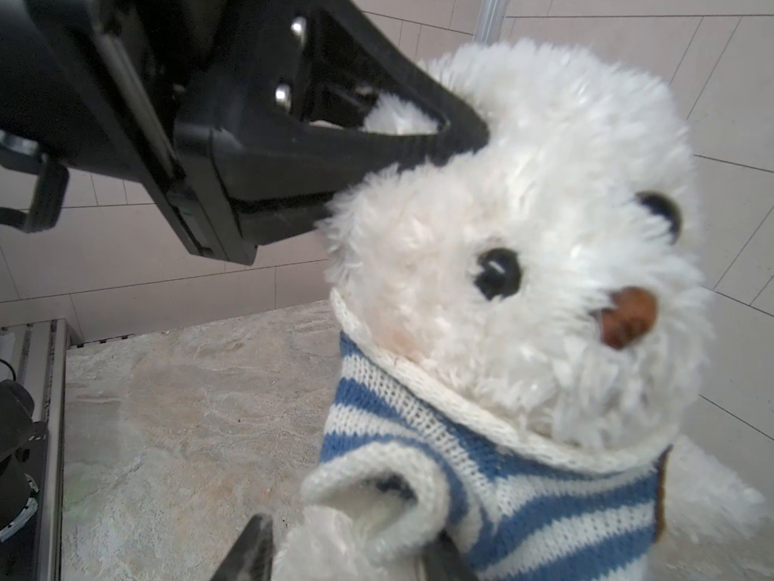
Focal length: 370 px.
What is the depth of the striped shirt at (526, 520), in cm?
9.8
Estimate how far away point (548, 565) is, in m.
0.09
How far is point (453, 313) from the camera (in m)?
0.10
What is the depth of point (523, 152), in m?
0.10
